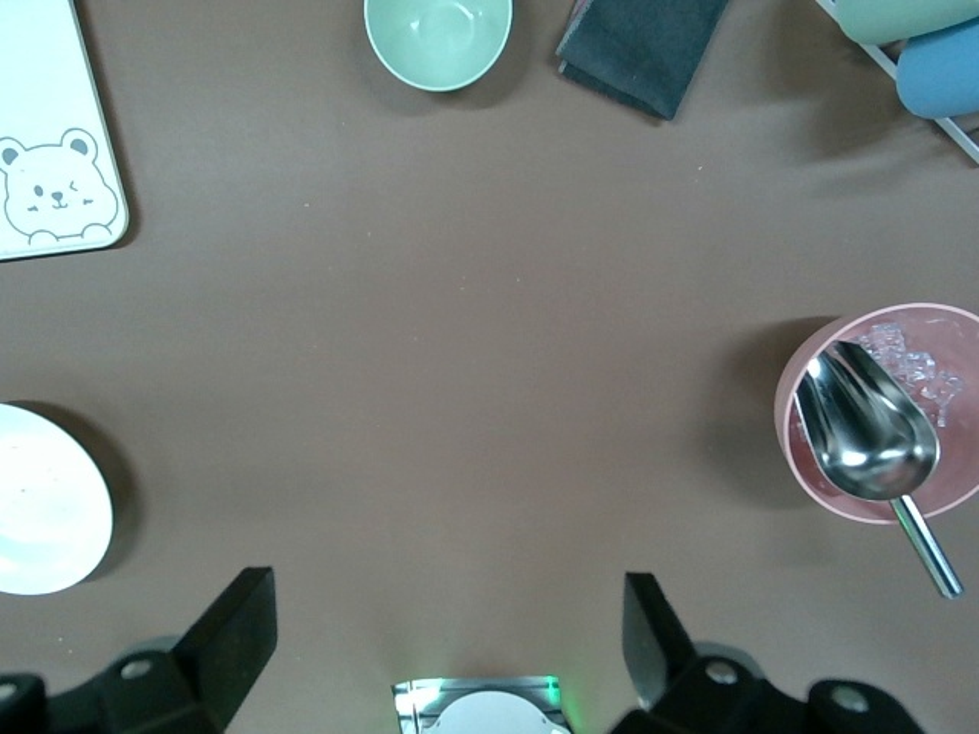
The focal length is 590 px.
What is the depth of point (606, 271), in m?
0.58
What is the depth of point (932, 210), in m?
0.55
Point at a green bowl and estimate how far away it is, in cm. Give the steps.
Pixel: (436, 45)
Endpoints: (374, 45), (504, 45)
Size in the image = 504 - 374 = 130 px
True size ≈ 11.2 cm
Distance = focal length * true size / size in the image = 590 * 11.2 / 130 = 50.8 cm
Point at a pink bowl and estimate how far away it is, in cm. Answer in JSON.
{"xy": [939, 329], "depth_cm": 53.3}
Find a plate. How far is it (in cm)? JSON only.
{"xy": [55, 505], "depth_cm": 65.2}
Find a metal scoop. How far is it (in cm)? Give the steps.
Pixel: (872, 439)
Endpoints: (862, 498), (935, 433)
Size in the image = sqrt((935 - 862)^2 + (498 - 433)^2) = 98 px
True size ≈ 8.4 cm
Distance = focal length * true size / size in the image = 590 * 8.4 / 98 = 50.6 cm
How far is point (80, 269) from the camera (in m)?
0.60
